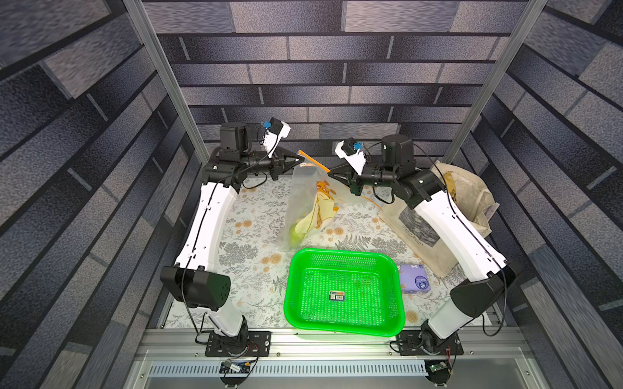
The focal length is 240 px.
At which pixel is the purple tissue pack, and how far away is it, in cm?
(414, 278), 82.8 cm
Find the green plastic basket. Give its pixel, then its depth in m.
(358, 291), 0.862 m
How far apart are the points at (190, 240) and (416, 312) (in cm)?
76.3
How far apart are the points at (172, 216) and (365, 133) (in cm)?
88.4
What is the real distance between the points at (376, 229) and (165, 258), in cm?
84.6
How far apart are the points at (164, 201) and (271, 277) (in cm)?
48.7
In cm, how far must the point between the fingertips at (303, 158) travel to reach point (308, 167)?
3.1
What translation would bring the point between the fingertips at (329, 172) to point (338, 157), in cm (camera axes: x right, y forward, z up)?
1.8, -9.6, 2.8
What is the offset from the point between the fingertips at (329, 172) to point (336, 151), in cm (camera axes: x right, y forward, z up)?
1.1, -10.1, 4.1
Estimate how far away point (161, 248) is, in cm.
85.3
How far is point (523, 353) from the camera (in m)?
0.737
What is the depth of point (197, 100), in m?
0.951
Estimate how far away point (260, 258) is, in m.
0.946
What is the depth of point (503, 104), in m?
0.846
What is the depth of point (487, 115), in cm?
92.8
